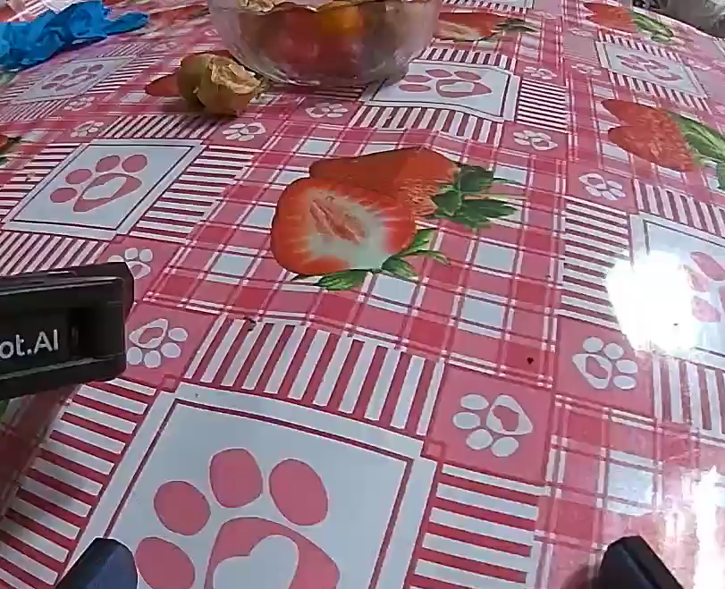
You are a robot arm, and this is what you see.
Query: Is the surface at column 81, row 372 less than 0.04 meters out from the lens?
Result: no
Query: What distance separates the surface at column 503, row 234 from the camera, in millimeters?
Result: 183 millimeters
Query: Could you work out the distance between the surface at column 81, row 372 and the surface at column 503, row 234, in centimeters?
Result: 13.8 centimeters
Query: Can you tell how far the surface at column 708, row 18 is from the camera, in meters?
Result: 1.549 meters
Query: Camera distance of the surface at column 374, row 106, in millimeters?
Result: 257 millimeters
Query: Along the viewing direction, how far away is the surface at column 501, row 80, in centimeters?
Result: 28.3 centimeters
